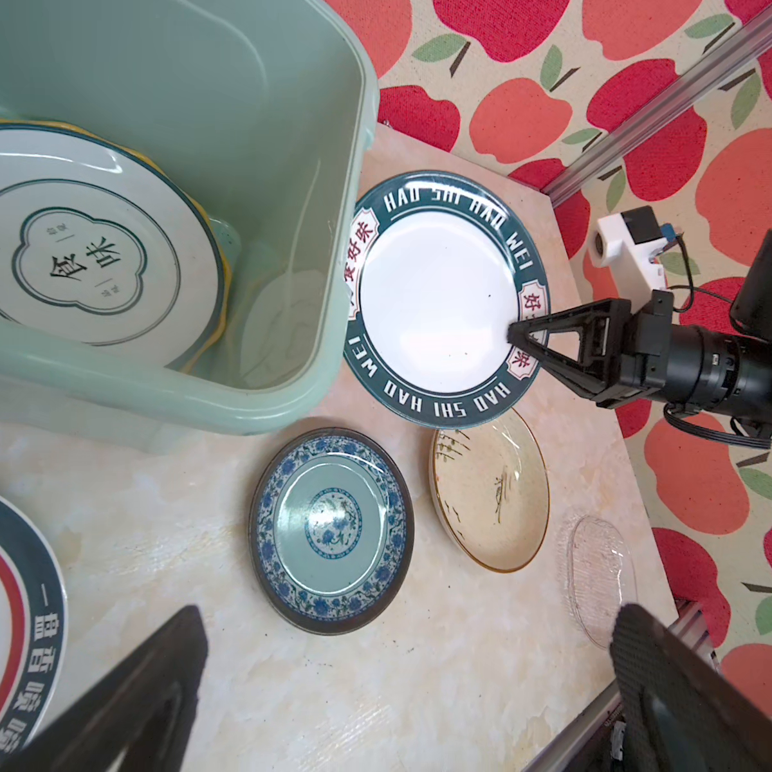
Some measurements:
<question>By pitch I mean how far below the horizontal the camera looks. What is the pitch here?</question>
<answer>51 degrees</answer>
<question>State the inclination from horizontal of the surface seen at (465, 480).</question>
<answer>2 degrees</answer>
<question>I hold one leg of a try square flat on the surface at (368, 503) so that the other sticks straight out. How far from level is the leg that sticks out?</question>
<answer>85 degrees</answer>
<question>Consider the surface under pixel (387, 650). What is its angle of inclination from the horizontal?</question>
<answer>0 degrees</answer>
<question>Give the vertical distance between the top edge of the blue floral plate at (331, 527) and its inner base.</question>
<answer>1.2 cm</answer>
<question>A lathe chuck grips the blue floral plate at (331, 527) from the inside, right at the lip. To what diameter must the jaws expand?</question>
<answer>13.5 cm</answer>
